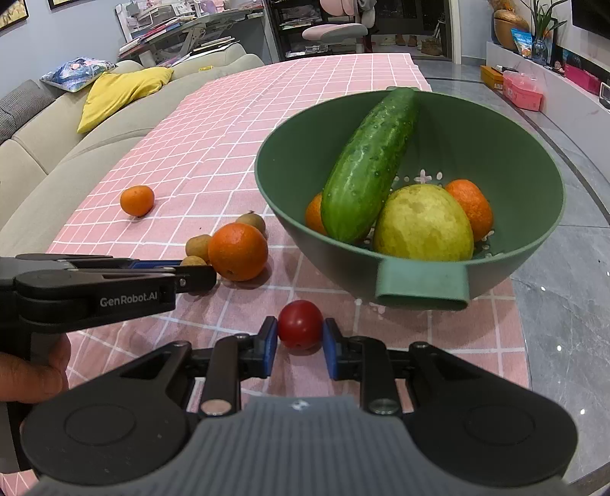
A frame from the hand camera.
Query: In this image, is the red tomato at (x=300, y=323) over 0.18 m away from the camera?
Result: no
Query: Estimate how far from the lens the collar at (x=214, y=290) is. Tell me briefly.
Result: I don't see any collar in this image.
Query: Work out how far the point at (x=453, y=160) is from the camera's viewpoint. Tell me briefly.
Result: I'd say 0.221 m.
